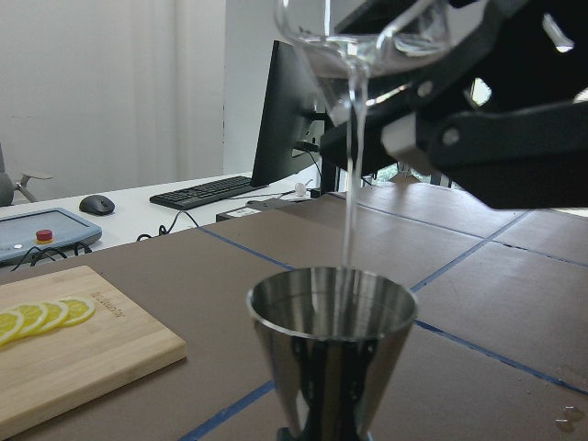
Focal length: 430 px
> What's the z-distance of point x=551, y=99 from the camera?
0.118 meters
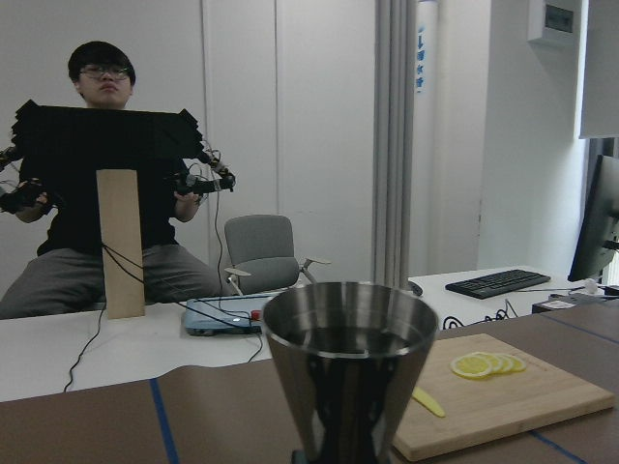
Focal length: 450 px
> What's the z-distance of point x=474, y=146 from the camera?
2.572 meters
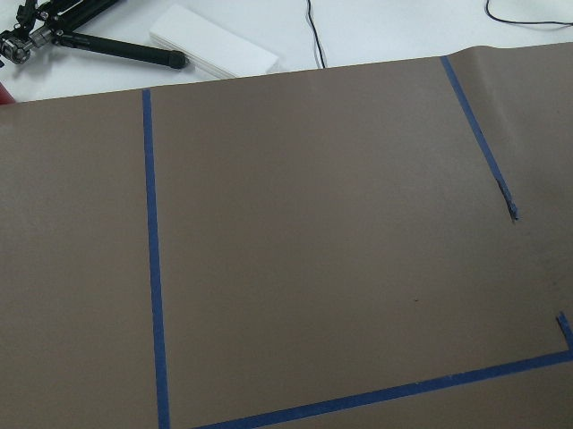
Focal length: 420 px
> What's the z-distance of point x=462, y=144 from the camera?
0.511 meters
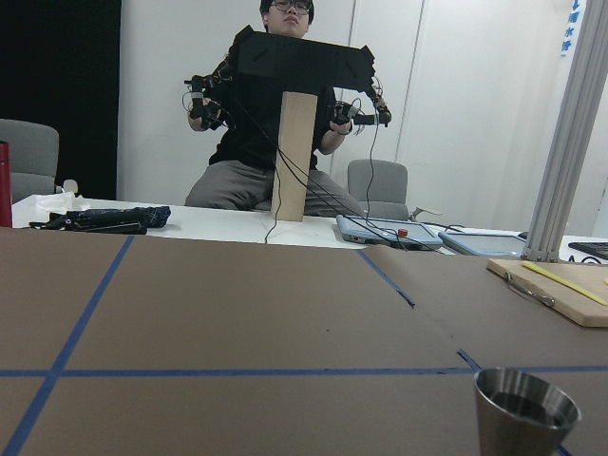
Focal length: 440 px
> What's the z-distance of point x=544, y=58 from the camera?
2.904 meters
